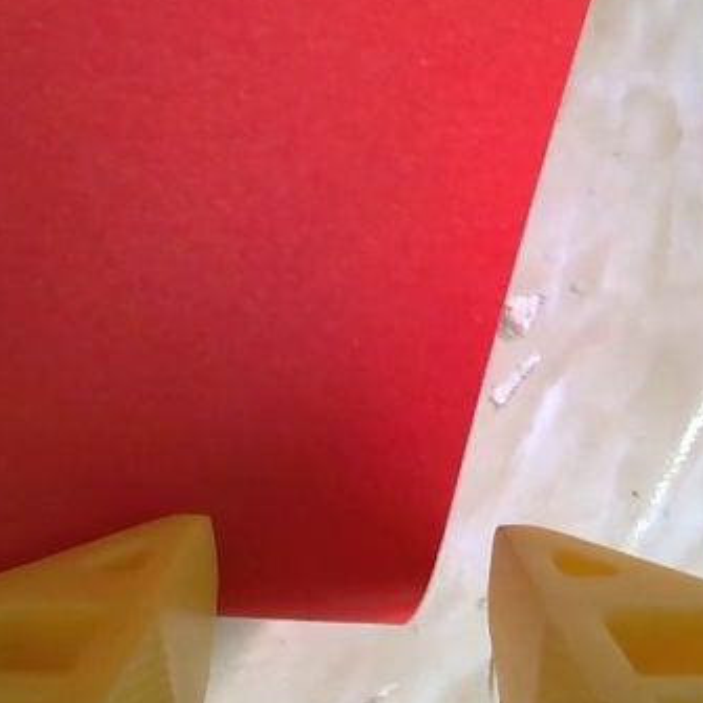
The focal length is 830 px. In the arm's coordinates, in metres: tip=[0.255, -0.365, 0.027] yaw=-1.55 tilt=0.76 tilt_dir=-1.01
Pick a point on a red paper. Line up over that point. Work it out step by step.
Red paper: pixel (124, 95)
Spot straight below the gripper: (299, 531)
Gap right in the image ≈ -0.022 m
Gap up in the image ≈ 0.052 m
Image right, in the arm's axes = (cos(yaw), sin(yaw)) = (cos(-1.55), sin(-1.55)) = (0.021, -1.000)
Image up, in the arm's axes = (-sin(yaw), cos(yaw)) = (1.000, 0.021)
Move = gap right * image right + gap up * image up = -0.022 * (0.021, -1.000) + 0.052 * (1.000, 0.021) = (0.052, 0.023) m
Target = tip + move = (0.255, -0.365) + (0.052, 0.023) = (0.307, -0.342) m
Distance to move = sqrt(0.052^2 + 0.023^2) = 0.057 m
Lined up before moving (within 0.02 m)? 0.057 >= 0.02, so no
